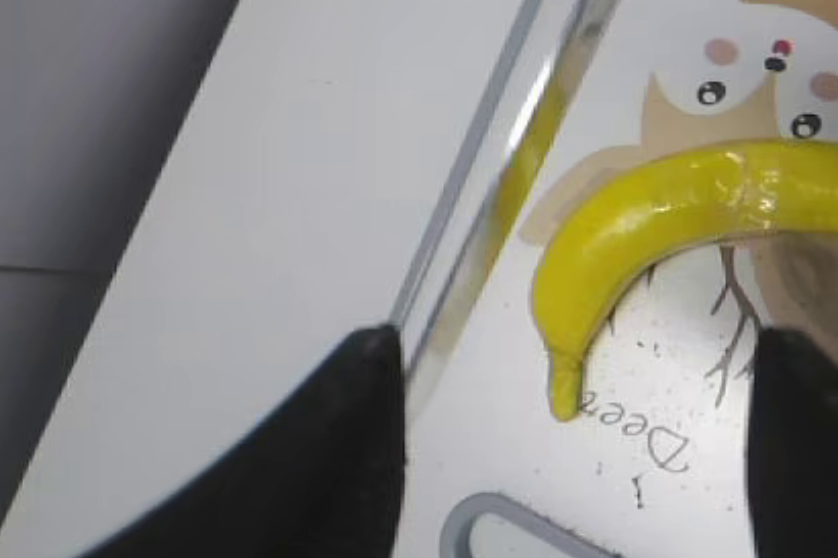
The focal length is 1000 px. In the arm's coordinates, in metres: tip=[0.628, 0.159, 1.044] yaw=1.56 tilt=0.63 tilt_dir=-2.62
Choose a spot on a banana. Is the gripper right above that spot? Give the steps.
Banana: at (742, 189)
Going straight down, the gripper lands at: (821, 351)
Offset right in the picture: about -0.021 m
Offset up in the picture: about 0.057 m
Picture right, in the arm's axes = (cos(yaw), sin(yaw)) = (cos(1.56), sin(1.56)) = (0.011, 1.000)
Picture up, in the arm's axes = (-sin(yaw), cos(yaw)) = (-1.000, 0.011)
Move = offset right * picture right + offset up * picture up = -0.021 * (0.011, 1.000) + 0.057 * (-1.000, 0.011) = (-0.057, -0.020) m
Target = tip + move = (0.628, 0.159) + (-0.057, -0.020) = (0.571, 0.139) m
Distance to move = sqrt((-0.057)^2 + (-0.020)^2) = 0.060 m
Lined up (within 0.02 m)? 0.060 >= 0.02, so no
